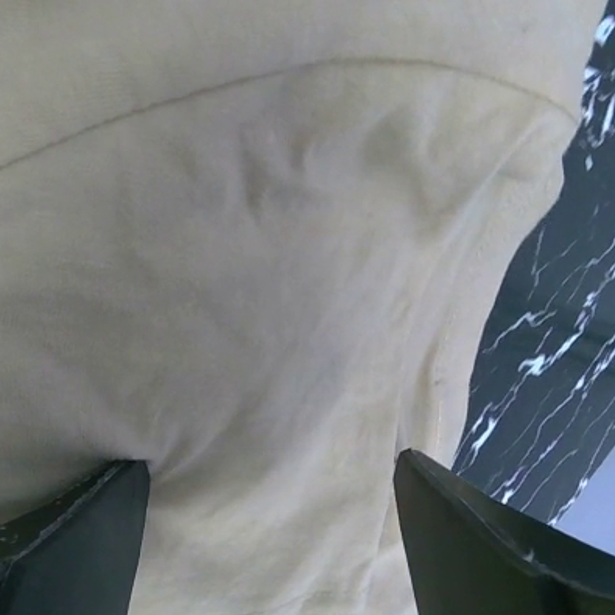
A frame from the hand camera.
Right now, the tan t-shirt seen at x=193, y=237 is 5.7cm from the gripper tips.
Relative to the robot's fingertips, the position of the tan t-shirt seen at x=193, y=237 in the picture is higher.
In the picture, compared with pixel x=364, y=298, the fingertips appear lower.
